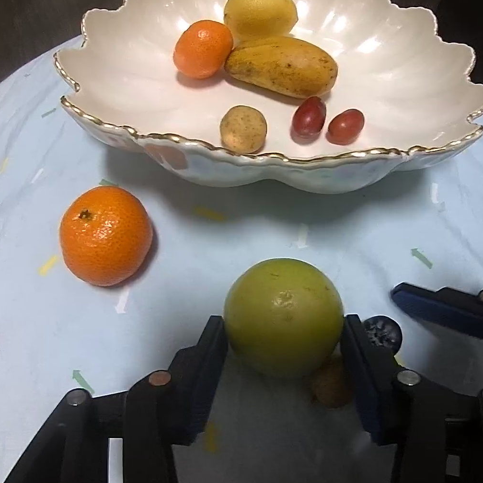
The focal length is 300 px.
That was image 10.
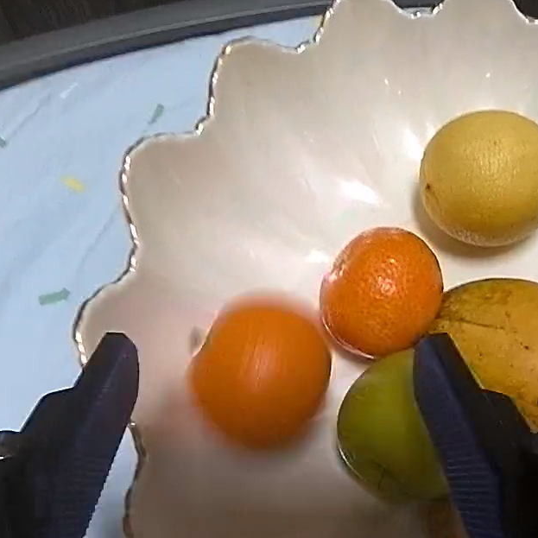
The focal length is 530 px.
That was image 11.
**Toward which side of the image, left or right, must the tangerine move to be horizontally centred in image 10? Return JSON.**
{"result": "right"}

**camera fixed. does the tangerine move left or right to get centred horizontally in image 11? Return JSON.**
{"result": "left"}

